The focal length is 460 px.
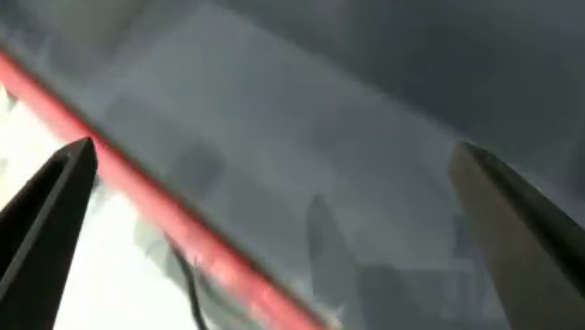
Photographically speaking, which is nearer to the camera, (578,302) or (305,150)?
(578,302)

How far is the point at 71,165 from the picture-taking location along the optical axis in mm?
101

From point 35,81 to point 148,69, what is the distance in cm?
10.8

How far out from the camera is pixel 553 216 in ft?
0.321

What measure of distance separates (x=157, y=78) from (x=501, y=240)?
0.997 feet

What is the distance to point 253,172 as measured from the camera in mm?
316

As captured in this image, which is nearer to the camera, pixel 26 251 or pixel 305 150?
pixel 26 251

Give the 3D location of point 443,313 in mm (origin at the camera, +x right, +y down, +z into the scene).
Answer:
(85, 85, 271)

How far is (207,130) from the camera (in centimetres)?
33.2

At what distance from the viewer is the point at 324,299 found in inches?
11.02

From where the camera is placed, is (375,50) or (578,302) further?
(375,50)

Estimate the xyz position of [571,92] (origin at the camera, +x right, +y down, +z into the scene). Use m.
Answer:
(0.176, -0.046, 0.313)

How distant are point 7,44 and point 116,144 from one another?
0.537ft

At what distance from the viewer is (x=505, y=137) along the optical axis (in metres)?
0.307

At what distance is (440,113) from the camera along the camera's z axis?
1.042 feet

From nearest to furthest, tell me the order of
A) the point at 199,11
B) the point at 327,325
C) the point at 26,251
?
1. the point at 26,251
2. the point at 327,325
3. the point at 199,11

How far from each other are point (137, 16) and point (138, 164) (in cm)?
13.8

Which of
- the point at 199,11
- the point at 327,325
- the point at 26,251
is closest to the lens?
the point at 26,251

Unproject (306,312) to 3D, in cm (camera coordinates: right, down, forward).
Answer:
(0.8, 8.9, 28.0)

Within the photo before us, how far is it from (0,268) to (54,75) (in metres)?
0.338

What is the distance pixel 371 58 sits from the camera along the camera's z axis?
1.111ft

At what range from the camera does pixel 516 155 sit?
11.87 inches

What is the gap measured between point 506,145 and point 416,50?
9.0cm
